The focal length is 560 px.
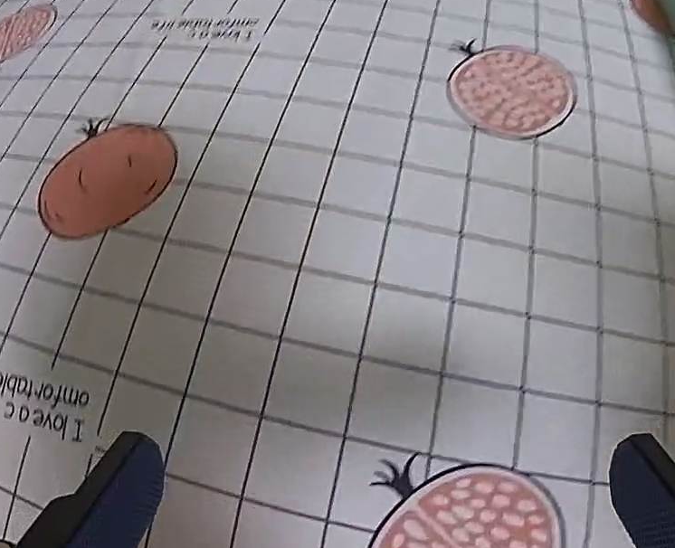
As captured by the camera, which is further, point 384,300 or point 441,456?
point 384,300

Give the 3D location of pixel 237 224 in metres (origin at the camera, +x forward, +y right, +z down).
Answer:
(0.215, -0.039, -0.019)

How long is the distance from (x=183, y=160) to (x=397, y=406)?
138mm

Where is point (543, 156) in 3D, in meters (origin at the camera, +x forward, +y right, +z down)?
(0.226, 0.089, -0.051)

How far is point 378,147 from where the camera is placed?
23.0cm

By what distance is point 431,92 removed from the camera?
246 millimetres

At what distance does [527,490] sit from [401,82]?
185mm

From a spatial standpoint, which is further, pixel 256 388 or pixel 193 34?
pixel 193 34

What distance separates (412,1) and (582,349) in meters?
0.21

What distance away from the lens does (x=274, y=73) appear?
25.6 centimetres

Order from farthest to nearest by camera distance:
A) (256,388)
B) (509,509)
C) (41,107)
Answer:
1. (41,107)
2. (256,388)
3. (509,509)

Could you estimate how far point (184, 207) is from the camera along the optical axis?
0.723 feet

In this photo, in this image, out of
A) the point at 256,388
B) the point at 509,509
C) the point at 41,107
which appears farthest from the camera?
the point at 41,107

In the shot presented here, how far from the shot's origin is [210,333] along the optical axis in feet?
0.64

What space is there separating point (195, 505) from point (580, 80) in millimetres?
256

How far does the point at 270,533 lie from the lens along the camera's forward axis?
16.0cm

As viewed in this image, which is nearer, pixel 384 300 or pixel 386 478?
pixel 386 478

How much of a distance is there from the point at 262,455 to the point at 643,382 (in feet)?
0.45

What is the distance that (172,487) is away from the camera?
16.8 centimetres

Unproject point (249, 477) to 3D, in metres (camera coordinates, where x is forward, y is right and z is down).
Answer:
(0.169, -0.029, 0.065)

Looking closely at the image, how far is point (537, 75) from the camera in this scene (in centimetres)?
25.2

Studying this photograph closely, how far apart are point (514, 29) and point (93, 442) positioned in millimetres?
279

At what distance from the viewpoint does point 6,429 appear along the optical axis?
178 mm
